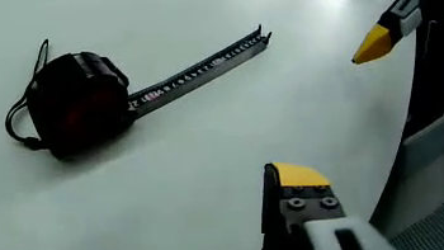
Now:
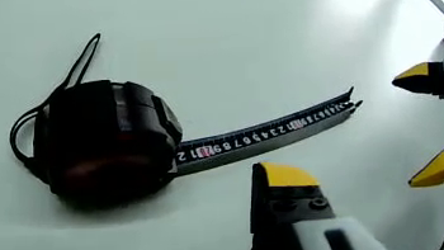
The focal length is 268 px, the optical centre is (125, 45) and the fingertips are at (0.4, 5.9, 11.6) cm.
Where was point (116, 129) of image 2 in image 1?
[85, 78]
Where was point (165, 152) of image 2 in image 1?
[120, 90]
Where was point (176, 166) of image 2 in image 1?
[133, 107]
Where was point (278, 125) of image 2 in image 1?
[203, 65]
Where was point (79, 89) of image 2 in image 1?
[53, 64]
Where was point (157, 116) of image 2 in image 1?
[108, 66]
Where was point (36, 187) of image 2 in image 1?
[35, 159]
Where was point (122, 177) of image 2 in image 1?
[96, 118]
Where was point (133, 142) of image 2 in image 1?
[97, 86]
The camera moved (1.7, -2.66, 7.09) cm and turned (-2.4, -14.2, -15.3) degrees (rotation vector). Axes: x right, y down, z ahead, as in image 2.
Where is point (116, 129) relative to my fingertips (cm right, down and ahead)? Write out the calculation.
Match in image 1: (85, 78)
Lens distortion: small
Corrected for the turn = (85, 78) rotated by (2.4, 14.2, 15.3) degrees = (145, 64)
Parallax in y = 64 − 129 = -65 px
Pixels from centre = 64 − 45 = 19 px
Depth = (focal length × move down − pixels from centre × move ahead) ÷ parallax = (268 × (-2.66) − 19 × 7.09) ÷ (-65) = (-712.88 − 134.71) ÷ (-65) = -847.59 ÷ (-65) = 13.0 cm
Right of the camera ≈ -0.5 cm
Down from the camera ≈ 4.3 cm
From the fingertips = (right, down, depth) − fingertips = (-0.5, 4.3, 13.0) − (0.4, 5.9, 11.6) = (-0.9, -1.6, 1.4) cm
Between the fingers? maybe
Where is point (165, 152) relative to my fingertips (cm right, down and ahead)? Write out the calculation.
Match in image 1: (120, 90)
Lens distortion: too large to triangulate
Depth ≈ 13.6 cm
Right of the camera ≈ 2.2 cm
Down from the camera ≈ 5.9 cm
From the fingertips = (right, down, depth) − fingertips = (2.2, 5.9, 13.6) − (0.4, 5.9, 11.6) = (1.8, 0.0, 2.0) cm
Between the fingers? no
